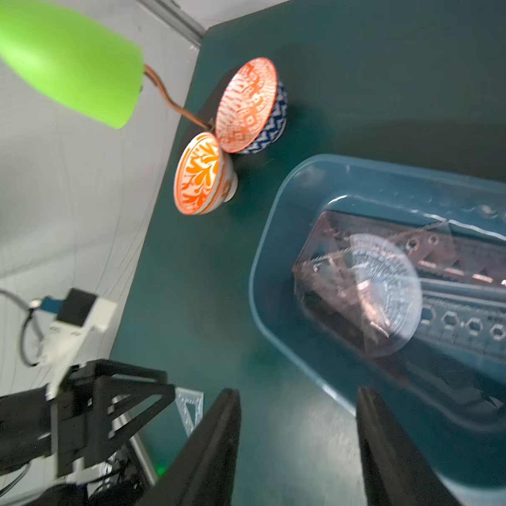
Q: How far is the blue storage box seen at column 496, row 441 from the end effector fingertips?
A. 44 millimeters
B. 383 millimeters
C. 186 millimeters
D. 90 millimeters
A: C.
